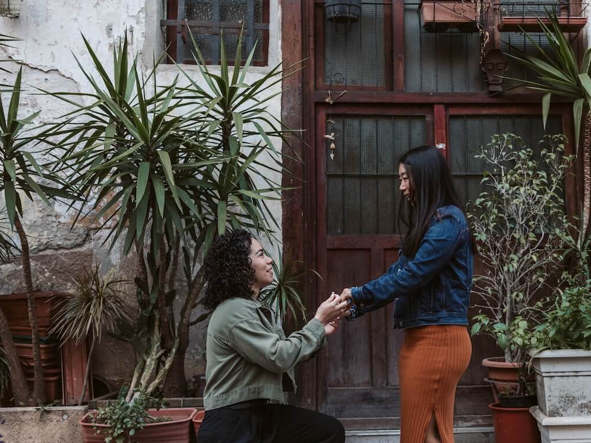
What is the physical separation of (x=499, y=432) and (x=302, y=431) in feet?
5.93

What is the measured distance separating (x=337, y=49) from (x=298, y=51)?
31cm

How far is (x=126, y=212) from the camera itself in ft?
14.7

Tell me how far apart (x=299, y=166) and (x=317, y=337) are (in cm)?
249

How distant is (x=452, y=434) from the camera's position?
10.3 ft

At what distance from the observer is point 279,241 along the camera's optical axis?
17.5ft

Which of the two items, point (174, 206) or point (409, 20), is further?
point (409, 20)

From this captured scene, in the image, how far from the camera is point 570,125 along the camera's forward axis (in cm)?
544

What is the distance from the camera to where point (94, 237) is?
17.9 feet

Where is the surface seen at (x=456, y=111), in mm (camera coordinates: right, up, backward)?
(1171, 803, -5549)

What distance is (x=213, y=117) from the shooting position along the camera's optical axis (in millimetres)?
4697

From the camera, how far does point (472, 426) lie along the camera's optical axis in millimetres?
5208

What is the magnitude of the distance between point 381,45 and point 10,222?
9.21 feet

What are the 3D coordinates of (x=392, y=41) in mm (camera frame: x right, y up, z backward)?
(711, 1313, -5606)

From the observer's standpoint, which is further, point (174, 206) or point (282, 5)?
point (282, 5)

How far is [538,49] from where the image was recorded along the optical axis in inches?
206

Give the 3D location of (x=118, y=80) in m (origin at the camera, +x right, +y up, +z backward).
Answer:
(-1.00, 0.81, -4.53)

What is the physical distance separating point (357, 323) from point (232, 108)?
71.7 inches

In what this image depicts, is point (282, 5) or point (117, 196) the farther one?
point (282, 5)

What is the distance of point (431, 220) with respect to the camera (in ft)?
10.4

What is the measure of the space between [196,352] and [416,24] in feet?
9.27
